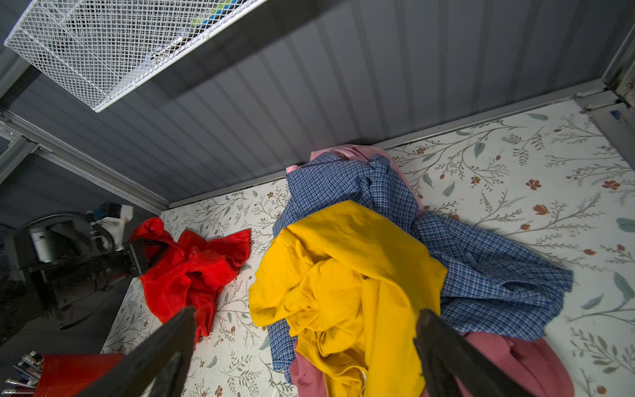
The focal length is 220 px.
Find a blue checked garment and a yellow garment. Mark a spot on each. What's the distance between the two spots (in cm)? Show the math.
Blue checked garment: at (503, 290), depth ~ 24.7 cm
Yellow garment: at (349, 277), depth ~ 26.6 cm
Offset in the image plane ~ 16.9 cm
Depth offset = 26.6 - 24.7 = 1.9 cm
Straight-line distance = sqrt(offset in the image plane**2 + depth offset**2) = sqrt(16.9**2 + 1.9**2) = 17.0 cm
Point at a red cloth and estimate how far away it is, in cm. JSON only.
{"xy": [199, 265], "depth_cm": 47.1}
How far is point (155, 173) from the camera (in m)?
0.717
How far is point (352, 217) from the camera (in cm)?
30.2
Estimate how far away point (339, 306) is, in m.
0.272
